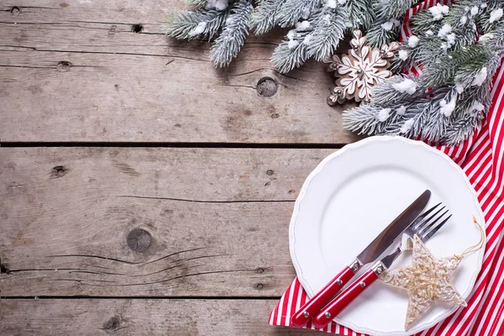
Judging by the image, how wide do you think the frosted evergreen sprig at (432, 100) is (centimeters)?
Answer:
Roughly 9.4 centimetres.
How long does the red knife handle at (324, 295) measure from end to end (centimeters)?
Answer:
Somewhere around 10.6 centimetres.
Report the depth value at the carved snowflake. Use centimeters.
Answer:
It's 95.7 centimetres away.
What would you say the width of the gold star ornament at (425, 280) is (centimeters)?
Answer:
Looks like 10.0 centimetres.
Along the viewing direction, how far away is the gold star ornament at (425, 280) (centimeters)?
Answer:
The gold star ornament at (425, 280) sits about 90.2 centimetres away.
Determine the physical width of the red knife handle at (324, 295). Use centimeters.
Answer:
My estimate is 1.5 centimetres.
